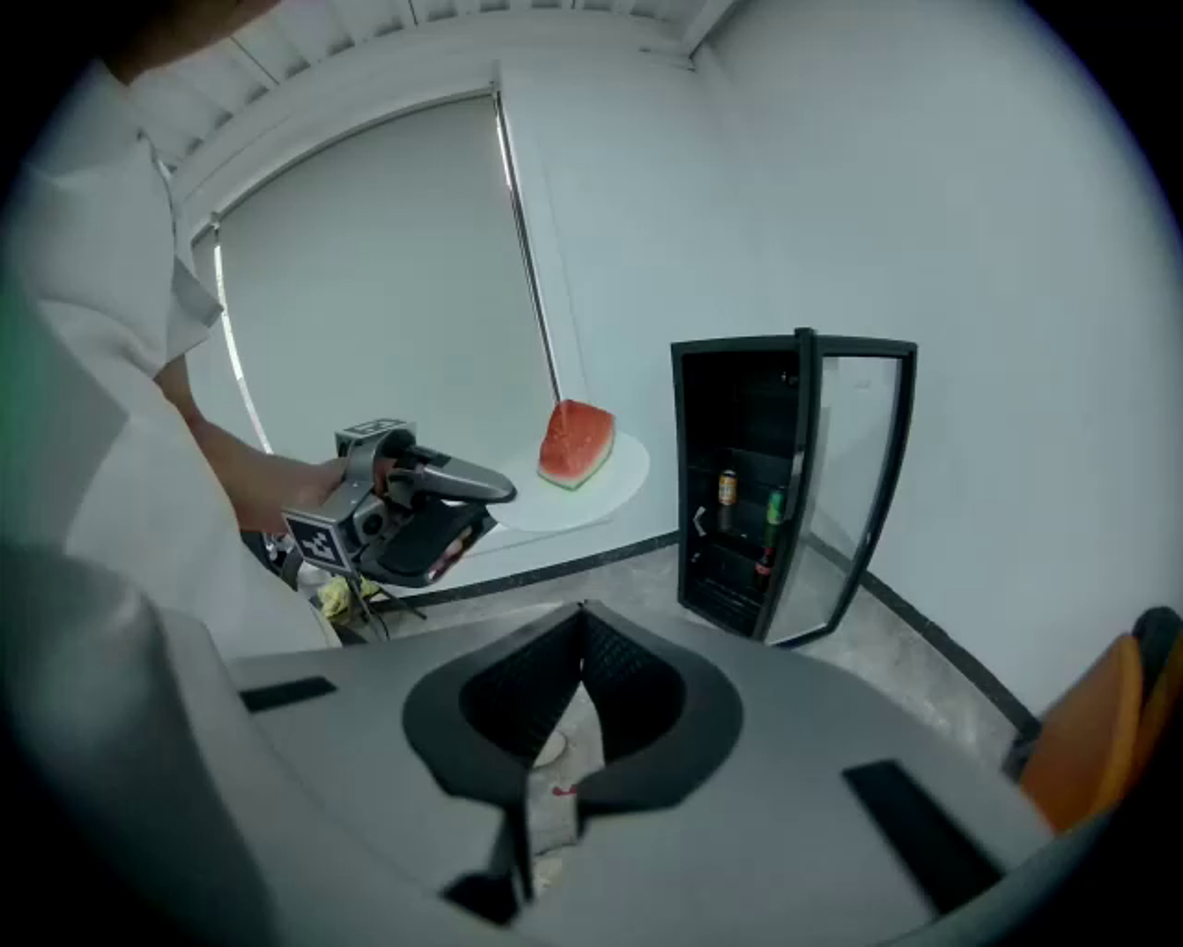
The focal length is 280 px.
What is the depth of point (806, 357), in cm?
45.5
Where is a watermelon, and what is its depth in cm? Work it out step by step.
Position in the image: (581, 431)
Edges: (564, 485), (590, 406)
Span in pixels = √((590 − 564)² + (485 − 406)²) = 83 px
Real span ≈ 7.1 cm
Distance from the camera = focal length × real span / span in pixels = 280 × 7.1 / 83 = 24.0 cm
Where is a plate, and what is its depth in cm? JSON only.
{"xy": [544, 507], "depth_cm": 21.6}
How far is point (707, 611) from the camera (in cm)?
102.7
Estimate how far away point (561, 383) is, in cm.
111.3
